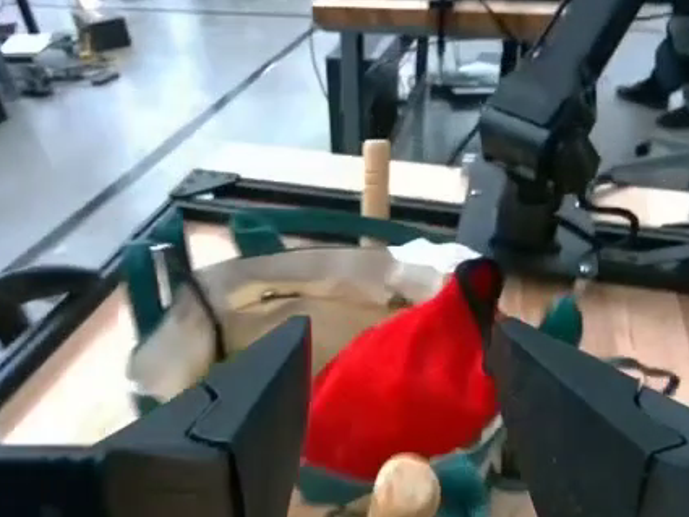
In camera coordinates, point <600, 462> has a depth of 6.6 centimeters.
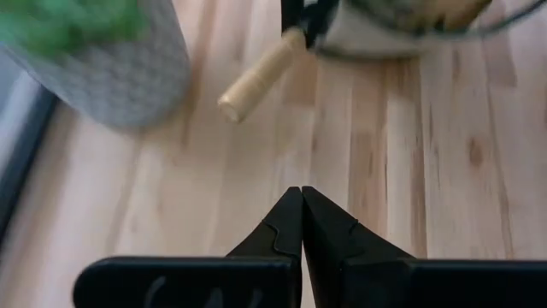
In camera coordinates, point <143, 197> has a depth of 27.6 centimeters.
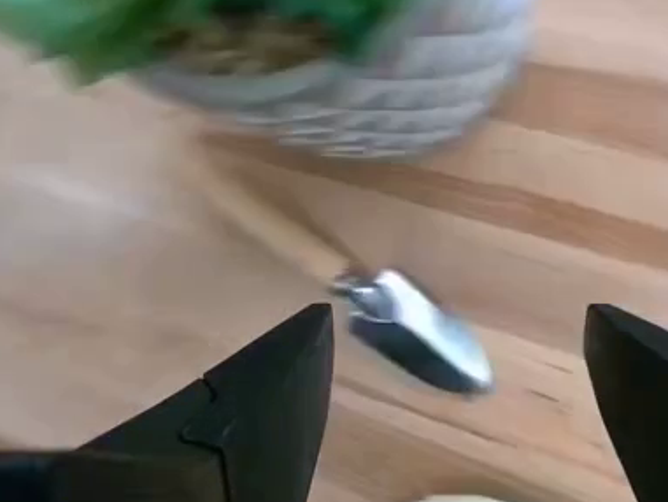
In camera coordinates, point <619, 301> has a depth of 21.7 centimeters.
